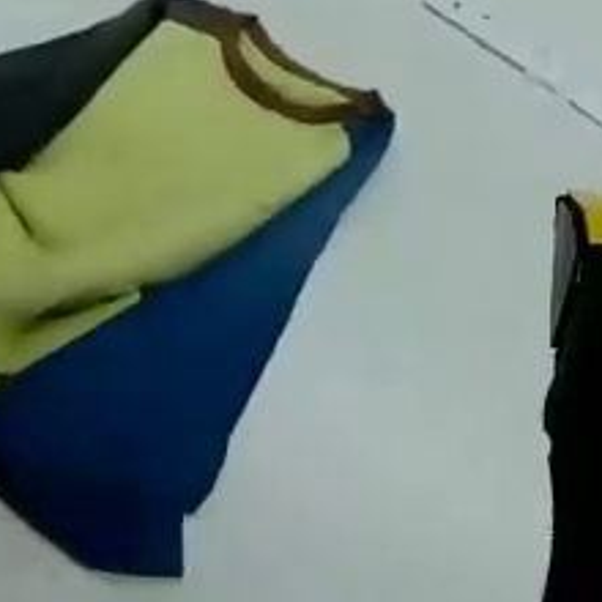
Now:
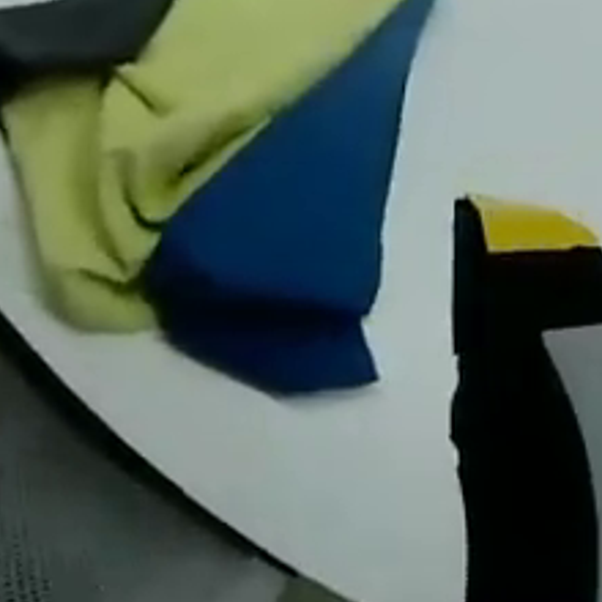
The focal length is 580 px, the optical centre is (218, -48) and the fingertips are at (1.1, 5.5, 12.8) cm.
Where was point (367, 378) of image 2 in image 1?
[173, 572]
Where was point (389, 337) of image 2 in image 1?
[210, 538]
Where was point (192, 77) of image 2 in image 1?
[82, 204]
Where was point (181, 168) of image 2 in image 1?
[41, 313]
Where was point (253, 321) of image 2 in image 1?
[74, 493]
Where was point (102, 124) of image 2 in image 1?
out of view
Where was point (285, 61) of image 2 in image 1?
[191, 208]
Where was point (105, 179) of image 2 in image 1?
out of view
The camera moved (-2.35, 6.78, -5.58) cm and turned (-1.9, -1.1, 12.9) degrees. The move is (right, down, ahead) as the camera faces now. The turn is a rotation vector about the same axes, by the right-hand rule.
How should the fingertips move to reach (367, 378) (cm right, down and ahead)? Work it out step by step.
Match in image 1: (173, 572)
Lens distortion: too large to triangulate
Depth by eye ~ 19.7 cm
Right of the camera ~ 6.5 cm
Down from the camera ~ 18.7 cm
Offset = (right, down, depth) - fingertips = (6.5, 18.7, 19.7) - (1.1, 5.5, 12.8) = (5.4, 13.2, 6.9) cm
Would closing now pinch that exact spot? no
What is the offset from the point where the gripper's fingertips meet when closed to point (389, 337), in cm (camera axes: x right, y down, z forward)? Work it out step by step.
Match in image 1: (210, 538)
Lens distortion: too large to triangulate
Depth by eye ~ 21.8 cm
Right of the camera ~ 8.0 cm
Down from the camera ~ 18.0 cm
Offset = (right, down, depth) - fingertips = (8.0, 18.0, 21.8) - (1.1, 5.5, 12.8) = (6.9, 12.5, 9.0) cm
Would closing now pinch that exact spot? no
